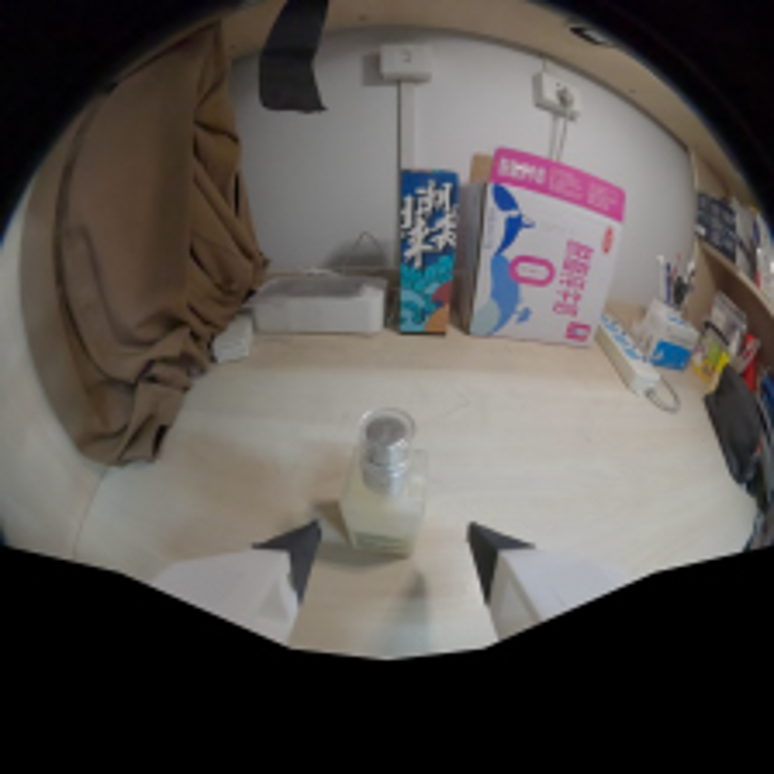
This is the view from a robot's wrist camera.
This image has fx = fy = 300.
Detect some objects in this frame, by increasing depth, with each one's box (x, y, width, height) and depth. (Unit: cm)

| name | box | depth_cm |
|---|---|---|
| clear glass bottle | [339, 408, 89, 148] | 15.7 |
| blue box | [401, 169, 59, 166] | 30.7 |
| pink and white box | [470, 149, 155, 197] | 31.8 |
| white power strip | [598, 314, 62, 83] | 33.1 |
| white box | [249, 276, 138, 59] | 40.5 |

